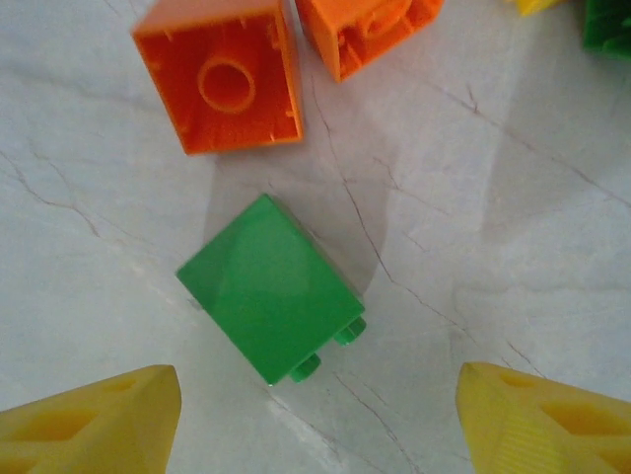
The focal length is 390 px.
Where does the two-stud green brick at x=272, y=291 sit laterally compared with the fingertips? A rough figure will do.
11 millimetres left
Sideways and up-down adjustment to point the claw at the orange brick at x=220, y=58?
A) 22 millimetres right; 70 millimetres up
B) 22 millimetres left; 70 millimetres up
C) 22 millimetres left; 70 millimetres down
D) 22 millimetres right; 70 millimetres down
B
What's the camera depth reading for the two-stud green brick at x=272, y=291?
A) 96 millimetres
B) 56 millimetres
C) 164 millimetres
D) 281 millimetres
A
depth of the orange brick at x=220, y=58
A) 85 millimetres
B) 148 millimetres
A
